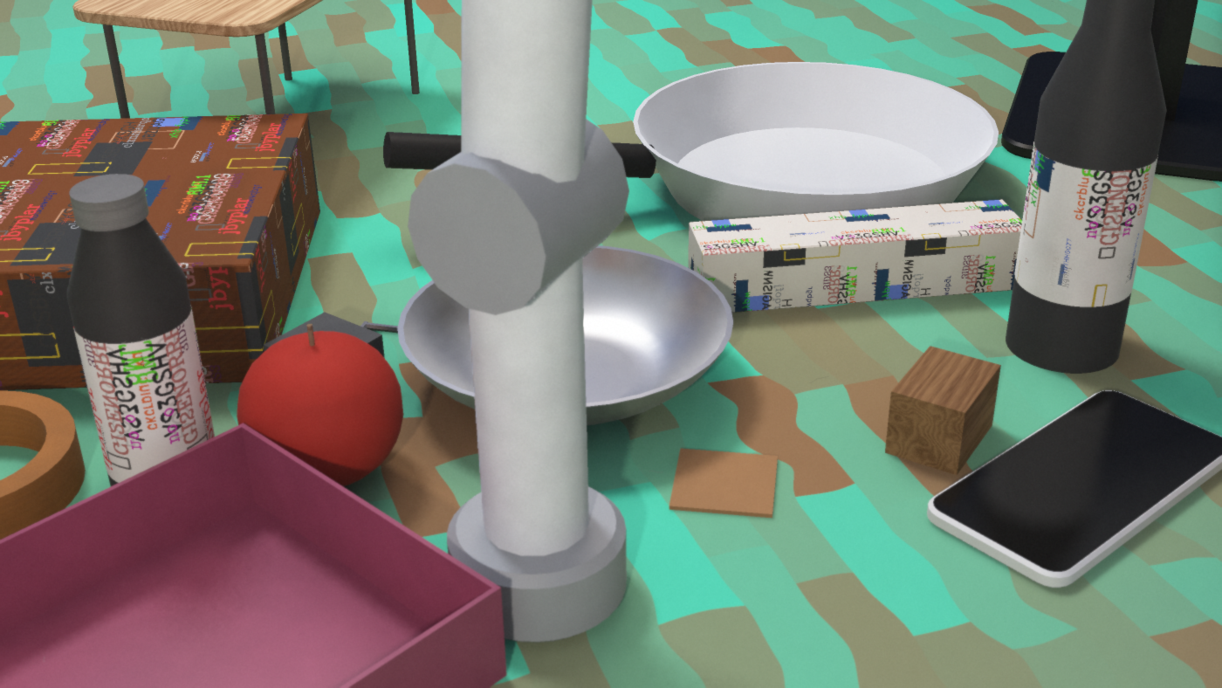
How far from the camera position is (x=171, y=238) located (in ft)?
2.438

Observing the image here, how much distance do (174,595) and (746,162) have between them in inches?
21.05

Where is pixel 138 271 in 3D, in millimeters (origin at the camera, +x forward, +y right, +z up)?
(599, -200, 30)

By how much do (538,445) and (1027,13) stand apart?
0.922 metres

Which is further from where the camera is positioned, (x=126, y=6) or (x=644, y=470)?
(x=126, y=6)

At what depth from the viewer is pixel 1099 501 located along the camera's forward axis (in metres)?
0.637

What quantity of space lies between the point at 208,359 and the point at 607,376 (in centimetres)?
20.9

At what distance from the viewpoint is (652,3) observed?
1334mm

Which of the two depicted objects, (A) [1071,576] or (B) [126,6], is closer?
(A) [1071,576]

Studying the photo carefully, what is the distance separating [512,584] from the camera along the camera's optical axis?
21.87 inches

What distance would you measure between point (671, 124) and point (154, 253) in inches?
18.65

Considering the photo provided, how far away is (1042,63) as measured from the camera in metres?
1.145

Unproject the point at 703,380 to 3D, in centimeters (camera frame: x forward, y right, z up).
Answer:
(74.7, 4.8, -1.9)

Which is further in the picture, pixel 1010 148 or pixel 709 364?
pixel 1010 148

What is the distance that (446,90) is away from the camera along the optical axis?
1.136m

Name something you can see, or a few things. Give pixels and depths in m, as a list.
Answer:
- phone (1078,487): 0.646 m
- block (942,409): 0.658 m

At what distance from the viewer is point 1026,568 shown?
602 mm

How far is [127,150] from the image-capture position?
850 mm
